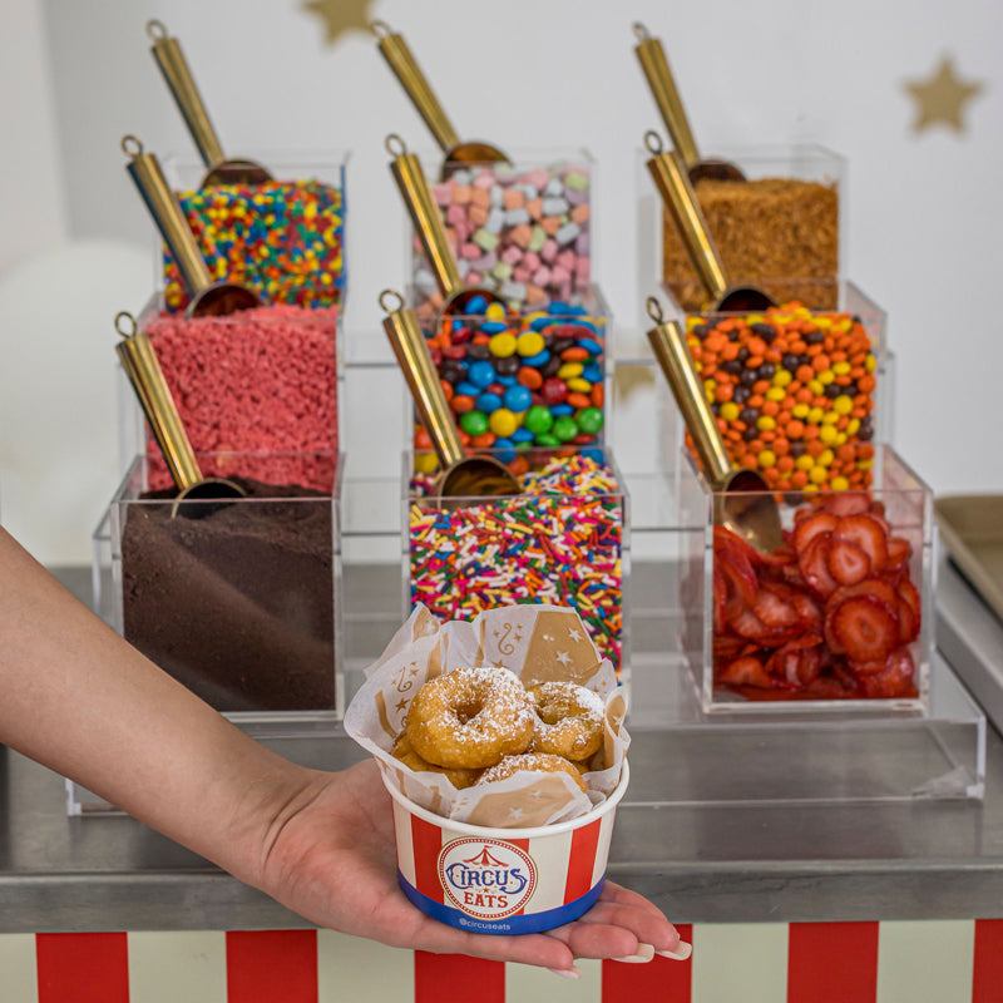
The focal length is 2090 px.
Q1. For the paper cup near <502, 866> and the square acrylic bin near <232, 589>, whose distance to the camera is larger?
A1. the square acrylic bin

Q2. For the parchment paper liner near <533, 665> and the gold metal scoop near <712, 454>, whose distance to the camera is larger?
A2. the gold metal scoop

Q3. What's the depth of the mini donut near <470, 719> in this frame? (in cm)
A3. 87.5 cm

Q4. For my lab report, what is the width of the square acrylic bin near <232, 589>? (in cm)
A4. 12.0 cm

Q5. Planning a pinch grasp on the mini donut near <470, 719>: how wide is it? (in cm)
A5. 5.2 cm

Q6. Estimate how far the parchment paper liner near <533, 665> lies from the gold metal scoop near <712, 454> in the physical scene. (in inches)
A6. 8.4 in

